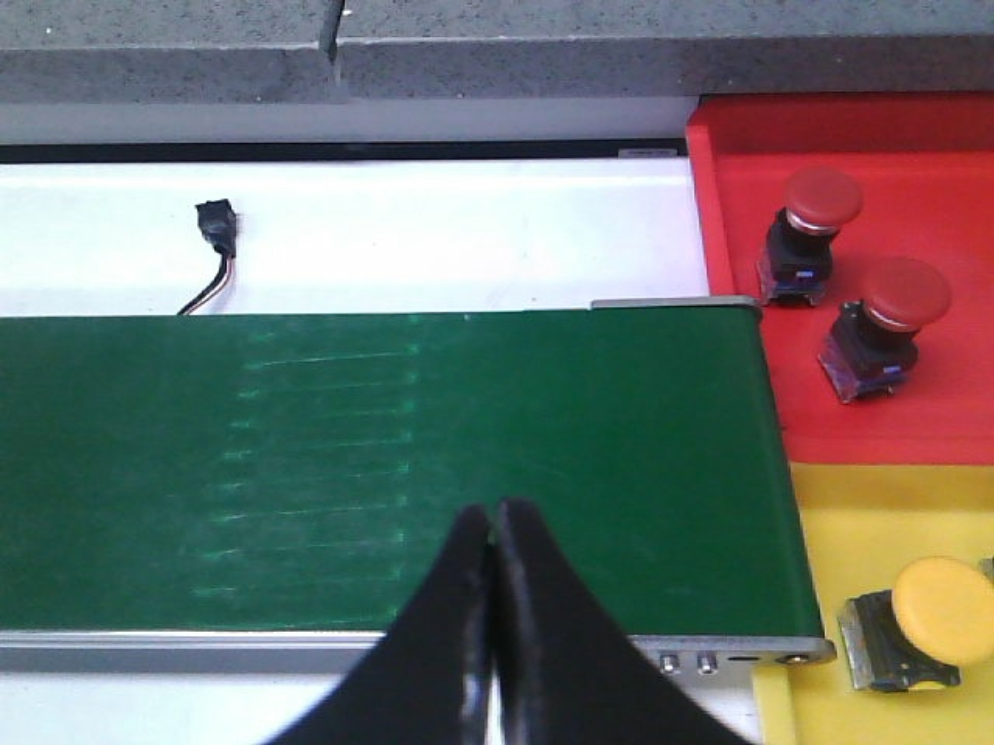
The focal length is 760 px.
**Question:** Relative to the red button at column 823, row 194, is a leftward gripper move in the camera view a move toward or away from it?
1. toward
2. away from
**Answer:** 2

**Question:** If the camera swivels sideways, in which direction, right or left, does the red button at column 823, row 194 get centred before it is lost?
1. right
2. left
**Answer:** 1

